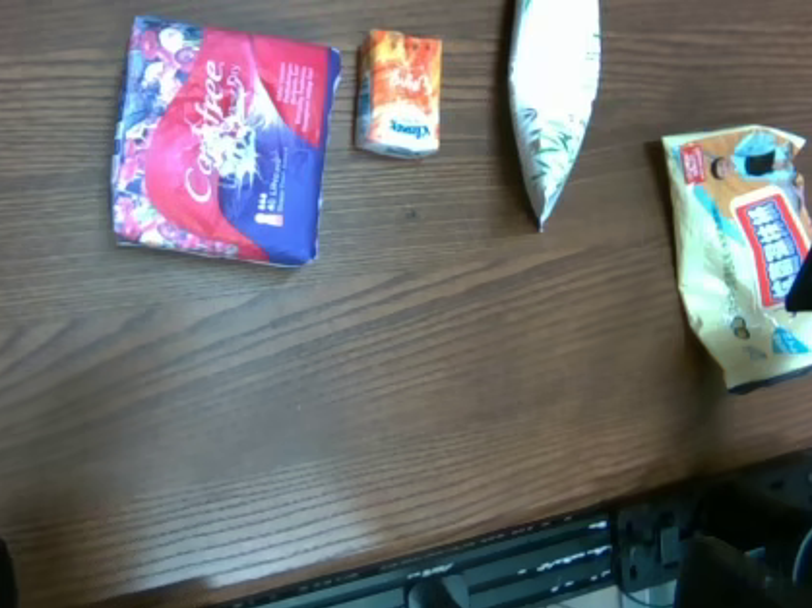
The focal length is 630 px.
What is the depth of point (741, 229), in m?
0.49
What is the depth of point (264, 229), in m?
0.36
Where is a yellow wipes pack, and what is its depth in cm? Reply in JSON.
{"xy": [739, 186], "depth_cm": 49.4}
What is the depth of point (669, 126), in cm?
50.6
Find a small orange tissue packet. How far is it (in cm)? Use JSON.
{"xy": [402, 59], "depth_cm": 41.4}
